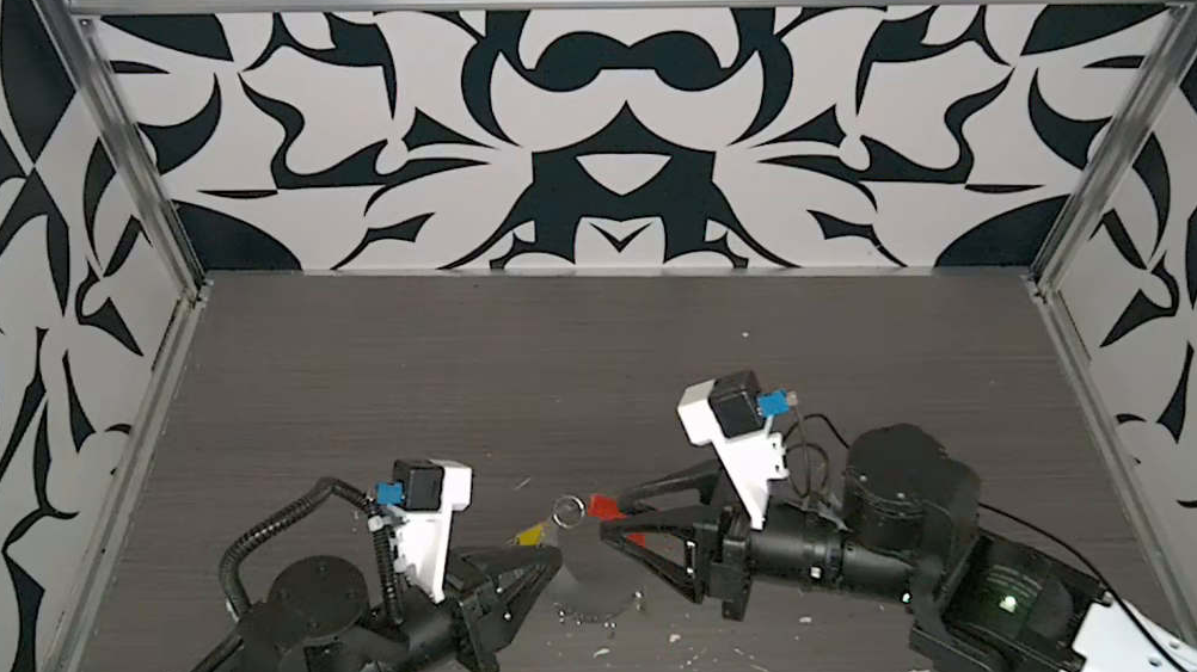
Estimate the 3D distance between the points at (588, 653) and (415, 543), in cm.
35.6
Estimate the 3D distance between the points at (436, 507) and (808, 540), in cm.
24.2
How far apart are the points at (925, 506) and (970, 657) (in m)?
0.090
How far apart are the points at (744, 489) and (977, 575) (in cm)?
14.2
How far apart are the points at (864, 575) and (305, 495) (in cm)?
33.0
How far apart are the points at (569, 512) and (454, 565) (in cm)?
10.0
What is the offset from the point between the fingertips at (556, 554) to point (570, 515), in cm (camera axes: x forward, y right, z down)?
0.0, 1.1, -2.9
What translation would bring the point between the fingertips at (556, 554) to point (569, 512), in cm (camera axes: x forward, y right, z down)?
0.1, 1.0, -3.1
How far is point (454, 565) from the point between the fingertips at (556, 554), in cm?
8.8
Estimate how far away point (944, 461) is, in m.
0.494
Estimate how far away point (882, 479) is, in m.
0.492
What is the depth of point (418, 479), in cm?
60.2
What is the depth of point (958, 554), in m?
0.520
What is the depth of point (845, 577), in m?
0.552
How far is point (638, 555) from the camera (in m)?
0.597
